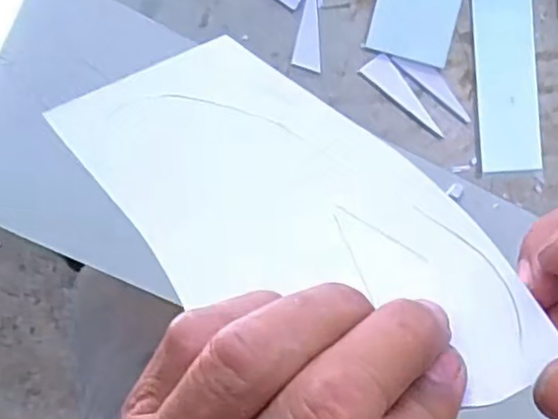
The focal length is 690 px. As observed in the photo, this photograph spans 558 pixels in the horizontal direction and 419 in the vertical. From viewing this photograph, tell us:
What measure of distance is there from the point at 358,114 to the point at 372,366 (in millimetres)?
280

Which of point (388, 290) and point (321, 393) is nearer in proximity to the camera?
point (321, 393)

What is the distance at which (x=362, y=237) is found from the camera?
0.199 metres

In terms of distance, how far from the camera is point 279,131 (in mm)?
214

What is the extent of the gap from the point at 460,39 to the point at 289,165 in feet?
0.811

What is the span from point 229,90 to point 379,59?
20.8 cm

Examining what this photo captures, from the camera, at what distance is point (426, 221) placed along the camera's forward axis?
0.198 m

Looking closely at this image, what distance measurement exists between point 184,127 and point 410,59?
228 millimetres

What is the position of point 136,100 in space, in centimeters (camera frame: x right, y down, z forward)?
(-4.5, -3.5, 22.5)

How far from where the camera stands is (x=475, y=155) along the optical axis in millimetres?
416

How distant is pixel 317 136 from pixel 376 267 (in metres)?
0.045

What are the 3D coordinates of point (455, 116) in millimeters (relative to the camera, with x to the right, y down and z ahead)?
(108, -56, 415)

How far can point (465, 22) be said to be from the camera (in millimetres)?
413

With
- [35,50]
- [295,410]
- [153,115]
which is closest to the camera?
[295,410]

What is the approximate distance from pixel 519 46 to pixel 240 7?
0.558 feet

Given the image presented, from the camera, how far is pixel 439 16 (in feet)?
1.335

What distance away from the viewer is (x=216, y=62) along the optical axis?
22.7cm

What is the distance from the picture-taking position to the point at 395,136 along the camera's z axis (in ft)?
1.360

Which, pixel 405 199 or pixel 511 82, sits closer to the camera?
pixel 405 199

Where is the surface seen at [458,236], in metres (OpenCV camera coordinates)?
(0.052, 0.008, 0.196)

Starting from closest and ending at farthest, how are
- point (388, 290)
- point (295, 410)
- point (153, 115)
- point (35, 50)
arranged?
point (295, 410), point (388, 290), point (153, 115), point (35, 50)

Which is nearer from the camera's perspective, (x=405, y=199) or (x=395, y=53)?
(x=405, y=199)

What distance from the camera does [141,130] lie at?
220mm
